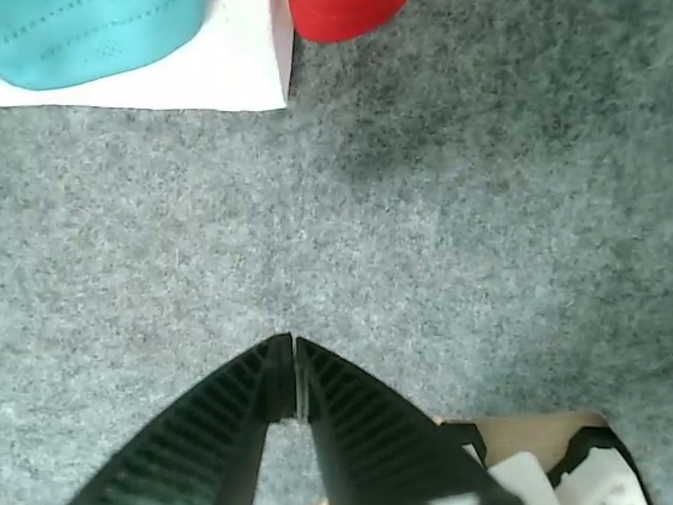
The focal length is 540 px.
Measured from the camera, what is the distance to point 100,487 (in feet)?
0.271

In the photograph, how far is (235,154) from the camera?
0.550 ft

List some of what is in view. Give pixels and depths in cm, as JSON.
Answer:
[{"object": "grey felt tabletop", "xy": [485, 205], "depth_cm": 17.5}]

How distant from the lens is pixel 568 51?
0.160m

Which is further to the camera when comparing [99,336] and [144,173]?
[99,336]

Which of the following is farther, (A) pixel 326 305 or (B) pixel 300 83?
(A) pixel 326 305

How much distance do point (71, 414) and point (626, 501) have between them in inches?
8.17

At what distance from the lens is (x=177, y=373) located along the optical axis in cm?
19.7

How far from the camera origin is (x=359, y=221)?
0.176 metres

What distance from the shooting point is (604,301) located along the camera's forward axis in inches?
7.46

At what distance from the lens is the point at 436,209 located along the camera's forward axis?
175 millimetres

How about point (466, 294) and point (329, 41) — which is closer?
point (329, 41)

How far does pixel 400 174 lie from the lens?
0.559ft

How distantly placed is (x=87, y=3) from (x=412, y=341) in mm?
137

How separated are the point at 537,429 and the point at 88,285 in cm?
17.4

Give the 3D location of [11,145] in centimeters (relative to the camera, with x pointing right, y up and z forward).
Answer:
(-9.9, 3.3, 16.6)

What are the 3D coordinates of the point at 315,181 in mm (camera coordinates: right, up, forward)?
(-6, 22, 171)

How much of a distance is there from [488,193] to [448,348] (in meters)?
0.056
